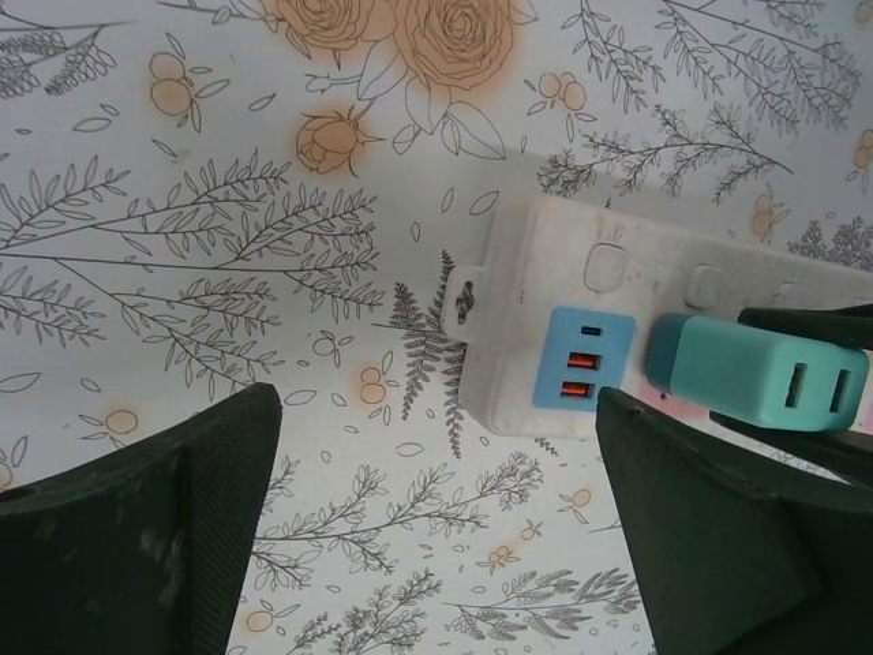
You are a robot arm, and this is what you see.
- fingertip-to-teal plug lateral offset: 8.9 cm right
